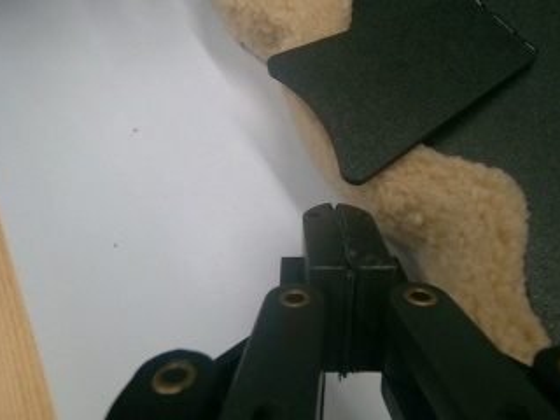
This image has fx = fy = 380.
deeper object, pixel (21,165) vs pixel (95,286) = pixel (21,165)
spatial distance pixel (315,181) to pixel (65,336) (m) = 0.101
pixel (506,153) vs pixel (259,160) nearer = pixel (506,153)
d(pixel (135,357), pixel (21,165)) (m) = 0.097
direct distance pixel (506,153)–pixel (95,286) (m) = 0.138
